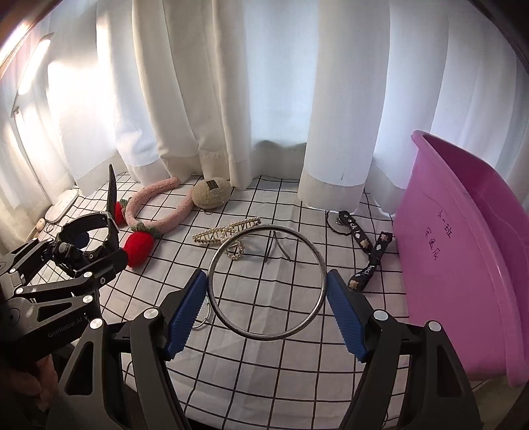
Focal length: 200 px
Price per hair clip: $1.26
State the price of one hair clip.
$1.26 per clip
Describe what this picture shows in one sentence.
A black robot gripper with blue-tipped fingers is over a white surface with a dark grid, where hair accessories and other small items lie near a pink container, with white curtains behind.
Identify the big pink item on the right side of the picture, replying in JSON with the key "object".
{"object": "open box or bin"}
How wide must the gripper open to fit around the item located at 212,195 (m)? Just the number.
0.078
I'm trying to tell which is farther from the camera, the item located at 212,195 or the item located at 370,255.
item located at 212,195
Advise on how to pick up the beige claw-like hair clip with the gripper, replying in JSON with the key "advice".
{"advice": "Grip it gently across its body and avoid squeezing hard, so the teeth don't snap or the clip spring open."}
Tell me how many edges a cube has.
A cube has 12 edges.
